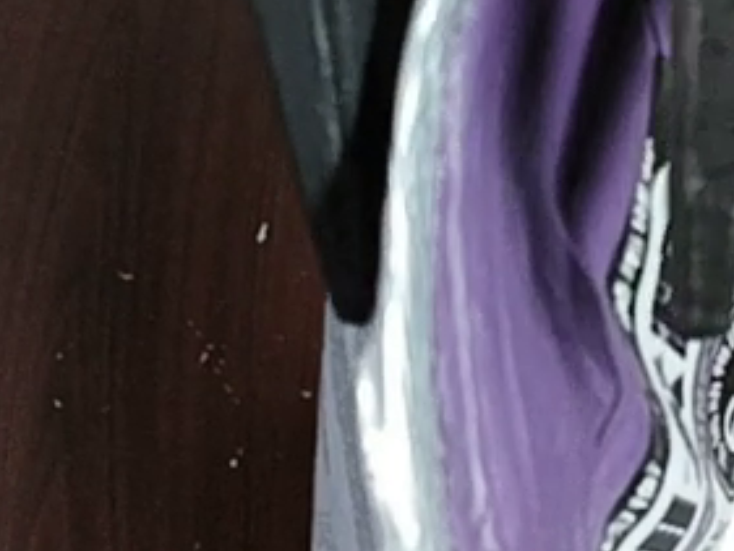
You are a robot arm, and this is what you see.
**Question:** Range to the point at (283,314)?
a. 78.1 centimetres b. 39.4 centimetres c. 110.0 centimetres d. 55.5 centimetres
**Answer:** b.

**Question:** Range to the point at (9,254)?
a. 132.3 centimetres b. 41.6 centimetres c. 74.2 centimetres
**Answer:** b.

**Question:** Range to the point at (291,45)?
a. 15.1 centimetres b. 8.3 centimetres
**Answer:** b.

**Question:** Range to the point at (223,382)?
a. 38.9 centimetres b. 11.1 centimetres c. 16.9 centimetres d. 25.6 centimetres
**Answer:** a.

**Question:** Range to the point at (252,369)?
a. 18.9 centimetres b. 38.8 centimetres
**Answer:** b.

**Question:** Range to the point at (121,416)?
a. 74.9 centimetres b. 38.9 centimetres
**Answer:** b.

